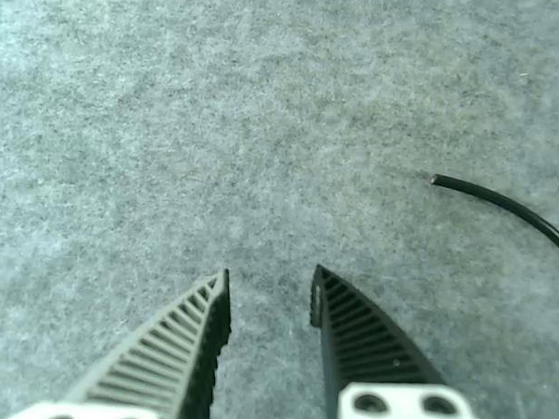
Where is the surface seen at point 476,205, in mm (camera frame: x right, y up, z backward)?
(78, 2, -169)

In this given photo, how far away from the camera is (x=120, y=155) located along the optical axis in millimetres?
166

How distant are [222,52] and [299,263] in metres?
0.098

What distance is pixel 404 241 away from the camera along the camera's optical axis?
0.537 feet

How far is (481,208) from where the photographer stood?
0.554 ft

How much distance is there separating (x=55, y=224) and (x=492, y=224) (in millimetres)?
170

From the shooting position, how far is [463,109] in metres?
0.180

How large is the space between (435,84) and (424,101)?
1.0cm

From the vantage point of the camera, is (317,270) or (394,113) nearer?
(317,270)

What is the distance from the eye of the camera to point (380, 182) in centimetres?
16.9

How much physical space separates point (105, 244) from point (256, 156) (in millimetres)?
68

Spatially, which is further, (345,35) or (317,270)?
(345,35)

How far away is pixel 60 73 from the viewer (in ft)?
0.572

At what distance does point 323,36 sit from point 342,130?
46 millimetres

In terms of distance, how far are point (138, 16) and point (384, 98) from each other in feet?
0.376

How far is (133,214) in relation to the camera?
16.0cm

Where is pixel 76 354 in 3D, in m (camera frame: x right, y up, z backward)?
(-0.071, -0.051, -0.145)

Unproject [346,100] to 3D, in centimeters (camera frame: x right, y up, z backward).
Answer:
(2.8, 4.7, -17.8)

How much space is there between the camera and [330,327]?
9.8 centimetres

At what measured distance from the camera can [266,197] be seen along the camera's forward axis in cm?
16.5
